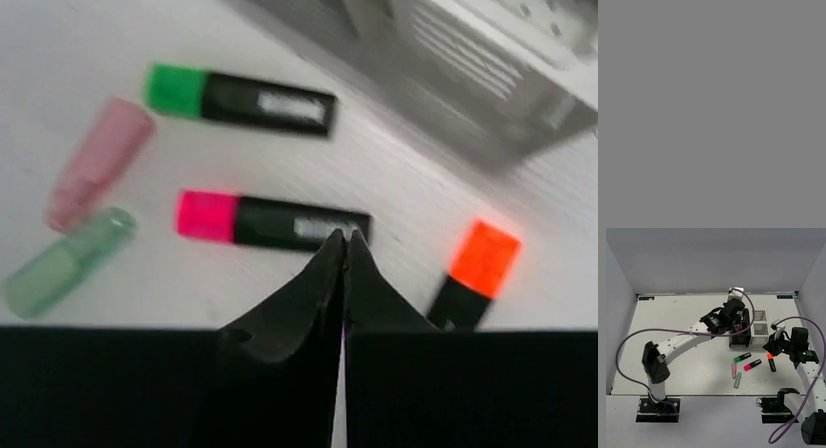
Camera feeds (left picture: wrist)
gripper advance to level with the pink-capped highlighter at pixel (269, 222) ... 3 in
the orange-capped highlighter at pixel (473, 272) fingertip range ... 5 in
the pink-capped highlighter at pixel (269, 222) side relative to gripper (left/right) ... left
